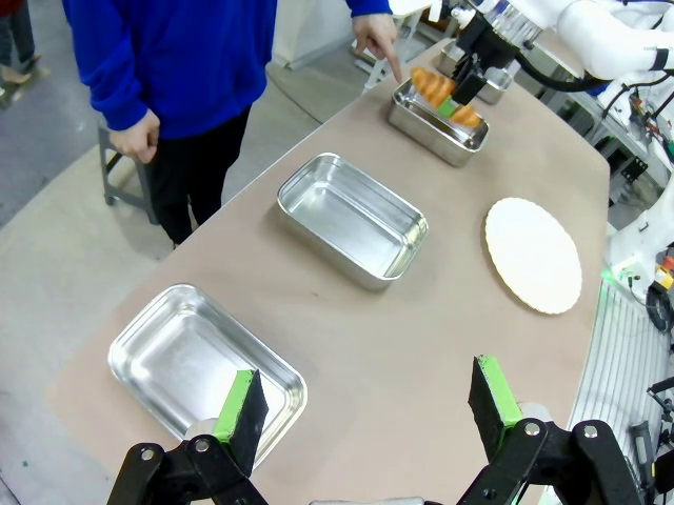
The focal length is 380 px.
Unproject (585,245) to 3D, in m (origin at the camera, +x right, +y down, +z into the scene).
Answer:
(0.504, -0.056, 0.688)

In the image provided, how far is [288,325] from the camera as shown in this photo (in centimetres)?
44.6

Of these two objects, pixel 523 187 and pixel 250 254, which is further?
pixel 523 187

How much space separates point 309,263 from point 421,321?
6.64 inches

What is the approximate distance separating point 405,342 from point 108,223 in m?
1.372

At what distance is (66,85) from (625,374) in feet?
9.028

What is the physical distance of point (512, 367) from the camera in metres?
0.506

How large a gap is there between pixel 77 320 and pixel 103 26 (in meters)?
1.132

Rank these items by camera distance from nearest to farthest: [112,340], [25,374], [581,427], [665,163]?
[581,427], [112,340], [25,374], [665,163]

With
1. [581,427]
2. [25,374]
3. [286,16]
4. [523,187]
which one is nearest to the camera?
[581,427]

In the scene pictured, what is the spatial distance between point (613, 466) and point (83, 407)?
45.3 cm

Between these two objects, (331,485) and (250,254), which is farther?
(250,254)

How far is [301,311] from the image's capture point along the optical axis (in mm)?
459

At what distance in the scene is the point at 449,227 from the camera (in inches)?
23.16

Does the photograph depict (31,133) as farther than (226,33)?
Yes

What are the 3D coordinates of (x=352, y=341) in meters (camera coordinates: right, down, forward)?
(0.009, 0.085, 0.459)

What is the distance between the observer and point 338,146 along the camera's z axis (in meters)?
0.601

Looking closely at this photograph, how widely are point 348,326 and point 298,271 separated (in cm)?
9.4

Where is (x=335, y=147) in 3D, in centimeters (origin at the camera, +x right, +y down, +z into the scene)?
(-1.5, -20.4, 59.9)

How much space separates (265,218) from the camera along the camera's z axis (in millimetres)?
503

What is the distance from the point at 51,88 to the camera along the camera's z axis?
1.522m

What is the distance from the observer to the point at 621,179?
78.49 inches

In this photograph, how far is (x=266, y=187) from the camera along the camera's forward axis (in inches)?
20.68
